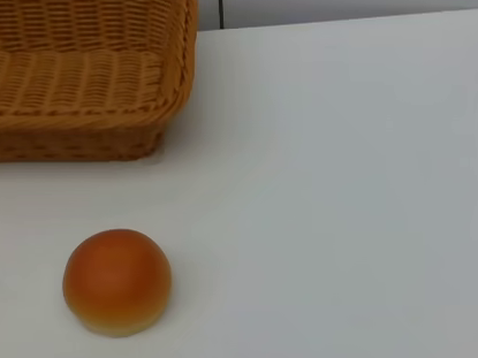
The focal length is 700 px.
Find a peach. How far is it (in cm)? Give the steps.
Position in the image: (115, 282)
Edges: (63, 276), (171, 288)
Span in the image = √((171 - 63)² + (288 - 276)²) = 109 px
Actual span ≈ 6.5 cm
Depth = focal length · actual span / span in the image = 700 · 6.5 / 109 = 41.7 cm
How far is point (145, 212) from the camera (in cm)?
51.4
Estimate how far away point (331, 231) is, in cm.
50.1
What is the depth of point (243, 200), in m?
0.52
